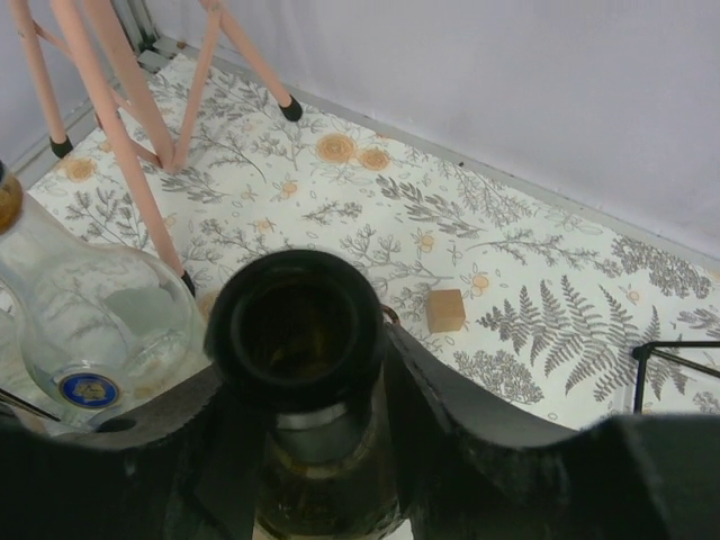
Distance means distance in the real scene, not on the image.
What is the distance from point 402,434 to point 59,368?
0.180 metres

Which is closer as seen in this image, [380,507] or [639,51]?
[380,507]

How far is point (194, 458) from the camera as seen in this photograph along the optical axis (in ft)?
0.212

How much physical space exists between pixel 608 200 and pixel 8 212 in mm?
456

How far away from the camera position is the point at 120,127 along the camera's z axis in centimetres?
30.5

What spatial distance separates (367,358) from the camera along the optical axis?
0.265 ft

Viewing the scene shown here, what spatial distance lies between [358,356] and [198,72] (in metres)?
0.377

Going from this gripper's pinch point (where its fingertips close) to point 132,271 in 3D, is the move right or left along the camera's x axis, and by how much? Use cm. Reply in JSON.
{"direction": "left", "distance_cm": 9.9}

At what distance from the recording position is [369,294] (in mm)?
85

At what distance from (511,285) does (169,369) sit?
285 millimetres

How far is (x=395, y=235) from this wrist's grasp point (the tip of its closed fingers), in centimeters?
29.5

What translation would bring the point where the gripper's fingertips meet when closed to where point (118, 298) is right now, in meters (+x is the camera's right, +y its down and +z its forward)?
(-0.102, -0.007, 0.070)

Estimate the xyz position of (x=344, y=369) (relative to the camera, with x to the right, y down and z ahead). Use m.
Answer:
(-0.003, 0.017, 0.081)

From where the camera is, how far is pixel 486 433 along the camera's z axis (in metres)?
0.068

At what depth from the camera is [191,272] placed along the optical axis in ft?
1.355

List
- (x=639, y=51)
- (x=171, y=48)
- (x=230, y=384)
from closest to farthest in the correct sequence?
(x=230, y=384) < (x=639, y=51) < (x=171, y=48)

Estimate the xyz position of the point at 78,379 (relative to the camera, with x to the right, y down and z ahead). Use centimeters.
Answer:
(-13.0, 5.1, 21.5)

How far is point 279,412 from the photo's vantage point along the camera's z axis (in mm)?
79

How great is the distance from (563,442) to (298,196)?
0.431 m

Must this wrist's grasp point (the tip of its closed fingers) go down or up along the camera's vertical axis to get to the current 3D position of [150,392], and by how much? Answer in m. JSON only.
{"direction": "down", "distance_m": 0.041}

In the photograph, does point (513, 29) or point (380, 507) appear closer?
point (380, 507)

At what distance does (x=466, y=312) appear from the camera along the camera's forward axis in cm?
40.1

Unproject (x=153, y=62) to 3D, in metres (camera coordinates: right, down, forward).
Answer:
(-0.251, -0.252, 0.575)

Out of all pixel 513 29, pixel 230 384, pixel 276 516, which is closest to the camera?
pixel 230 384

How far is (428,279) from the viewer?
41.5 cm

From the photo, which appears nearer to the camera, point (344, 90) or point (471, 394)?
point (471, 394)

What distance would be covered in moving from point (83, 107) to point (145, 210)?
29.0cm
